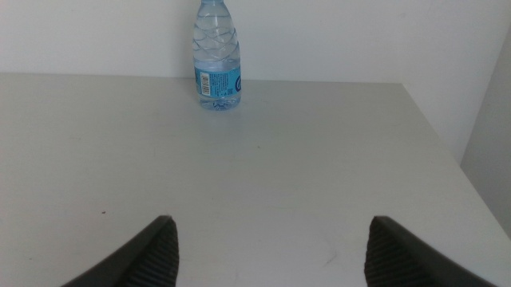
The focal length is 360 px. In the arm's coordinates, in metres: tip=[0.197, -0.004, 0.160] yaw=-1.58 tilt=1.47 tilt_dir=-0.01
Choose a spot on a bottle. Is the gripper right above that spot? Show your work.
Bottle: at (215, 38)
Where the gripper would land: below the picture
Gap right in the picture ≈ -0.061 m
Gap up in the picture ≈ 0.403 m
Picture right, in the arm's axes = (cos(yaw), sin(yaw)) = (cos(-1.58), sin(-1.58)) = (-0.009, -1.000)
Picture up, in the arm's axes = (-sin(yaw), cos(yaw)) = (1.000, -0.009)
Move = gap right * picture right + gap up * picture up = -0.061 * (-0.009, -1.000) + 0.403 * (1.000, -0.009) = (0.404, 0.057) m
Target = tip + move = (0.197, -0.004) + (0.404, 0.057) = (0.601, 0.053) m
Length of the move = sqrt(0.404^2 + 0.057^2) = 0.408 m
Lined up (within 0.02 m)? 0.408 >= 0.02, so no
